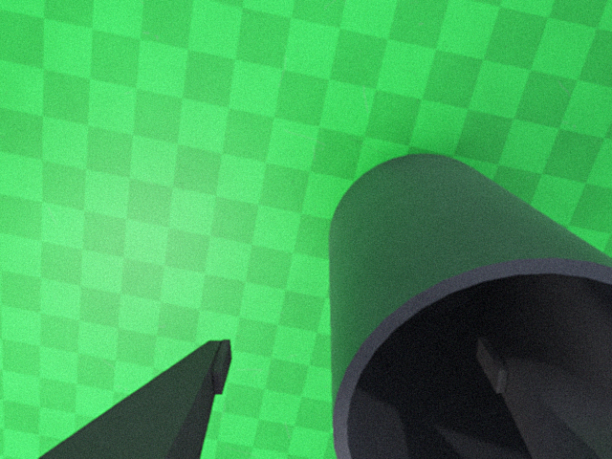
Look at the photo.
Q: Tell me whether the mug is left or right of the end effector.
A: The mug? right.
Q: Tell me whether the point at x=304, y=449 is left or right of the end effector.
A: The point at x=304, y=449? left.
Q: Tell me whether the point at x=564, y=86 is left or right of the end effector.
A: The point at x=564, y=86? right.
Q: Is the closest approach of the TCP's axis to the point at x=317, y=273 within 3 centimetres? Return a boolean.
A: true
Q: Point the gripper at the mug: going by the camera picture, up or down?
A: Down, in the image.
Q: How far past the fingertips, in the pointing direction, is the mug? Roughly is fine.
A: Approximately 4 centimetres.
